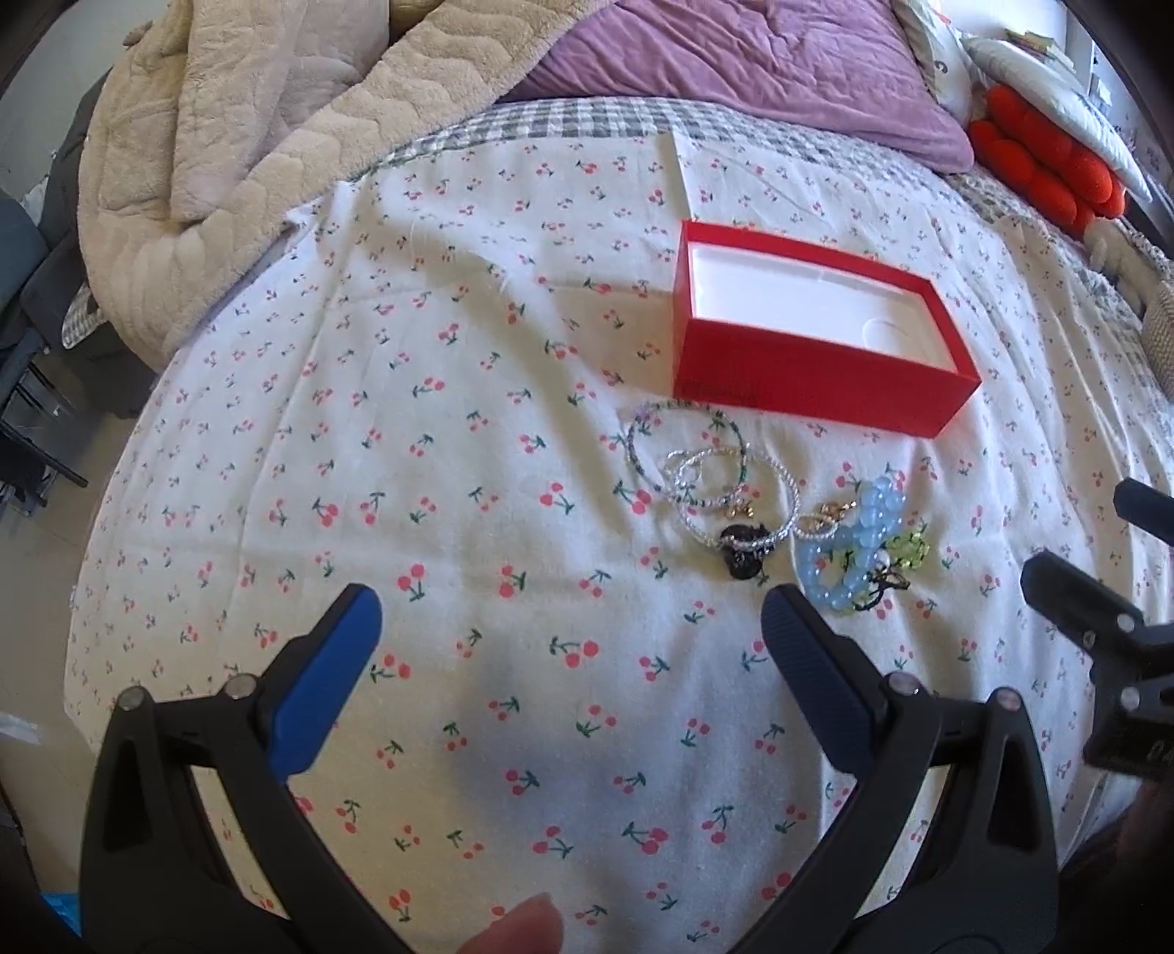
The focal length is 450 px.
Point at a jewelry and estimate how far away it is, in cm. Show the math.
Location: (646, 412)
Endpoints: (624, 444), (747, 462)
Apparent size = √((747 − 624)² + (462 − 444)²) = 124 px
True size ≈ 6.1 cm
Depth = focal length × true size ÷ apparent size = 450 × 6.1 ÷ 124 = 22.1 cm
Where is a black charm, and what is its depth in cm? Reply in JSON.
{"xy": [743, 564], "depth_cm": 18.3}
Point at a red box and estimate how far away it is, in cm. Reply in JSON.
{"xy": [837, 365], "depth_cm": 18.6}
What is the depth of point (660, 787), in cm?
13.6
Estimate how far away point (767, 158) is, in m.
0.32
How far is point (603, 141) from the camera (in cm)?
32.5
